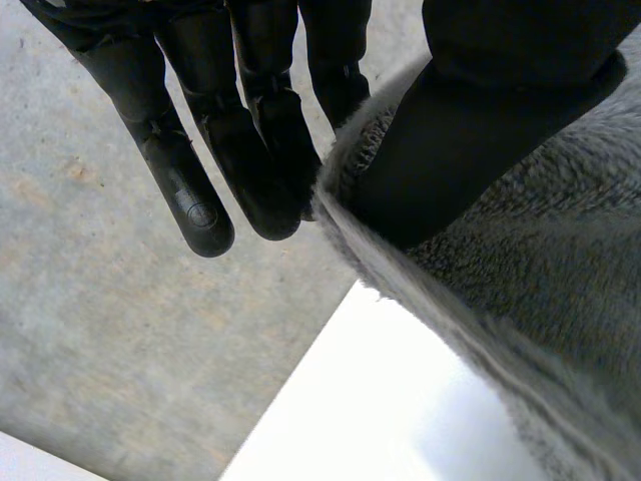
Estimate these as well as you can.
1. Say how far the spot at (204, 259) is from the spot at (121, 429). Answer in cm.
26.5
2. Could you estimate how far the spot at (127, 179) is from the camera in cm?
52.6
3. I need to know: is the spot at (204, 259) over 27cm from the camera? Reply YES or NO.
YES
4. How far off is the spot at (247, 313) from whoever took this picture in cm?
58.8
